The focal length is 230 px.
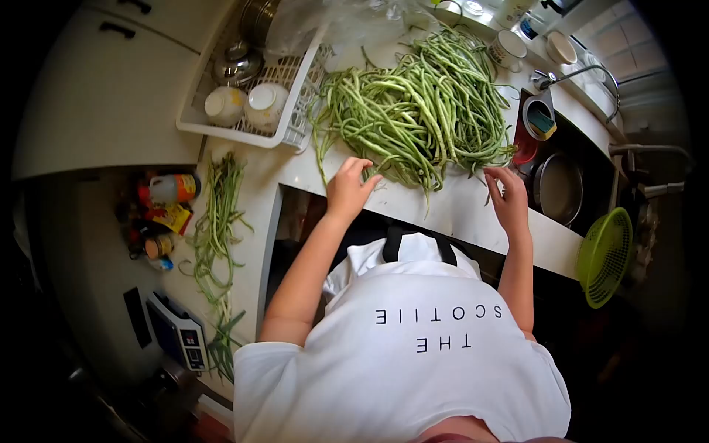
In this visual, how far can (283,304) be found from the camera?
13.98 inches

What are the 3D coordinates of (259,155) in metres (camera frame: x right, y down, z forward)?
(-0.257, -0.165, 0.550)

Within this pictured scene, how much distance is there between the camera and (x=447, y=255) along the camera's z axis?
1.338 ft

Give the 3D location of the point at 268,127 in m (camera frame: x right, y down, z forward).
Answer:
(-0.195, -0.202, 0.453)

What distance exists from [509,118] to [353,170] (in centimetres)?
44.5

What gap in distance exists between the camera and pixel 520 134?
2.092 feet

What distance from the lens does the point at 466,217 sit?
0.515 meters

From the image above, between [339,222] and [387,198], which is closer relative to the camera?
[339,222]

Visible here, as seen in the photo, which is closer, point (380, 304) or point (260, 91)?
point (380, 304)

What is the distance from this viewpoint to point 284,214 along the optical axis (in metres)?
1.015

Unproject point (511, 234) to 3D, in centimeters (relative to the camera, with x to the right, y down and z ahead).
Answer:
(27.6, 3.0, 33.2)

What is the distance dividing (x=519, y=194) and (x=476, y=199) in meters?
0.191

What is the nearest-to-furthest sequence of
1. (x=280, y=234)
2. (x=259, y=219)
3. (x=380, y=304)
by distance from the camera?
(x=380, y=304)
(x=259, y=219)
(x=280, y=234)

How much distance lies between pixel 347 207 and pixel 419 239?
0.161 m

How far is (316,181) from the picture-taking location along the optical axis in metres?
0.550

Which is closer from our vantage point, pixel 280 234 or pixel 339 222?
pixel 339 222

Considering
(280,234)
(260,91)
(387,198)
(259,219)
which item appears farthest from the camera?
(280,234)

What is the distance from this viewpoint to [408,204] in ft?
1.725

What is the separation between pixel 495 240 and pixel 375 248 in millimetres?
337

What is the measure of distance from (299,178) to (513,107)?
1.994 feet

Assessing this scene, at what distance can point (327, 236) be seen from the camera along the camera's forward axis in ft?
1.296

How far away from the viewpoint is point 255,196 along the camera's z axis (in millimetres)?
573

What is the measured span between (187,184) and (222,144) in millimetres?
159
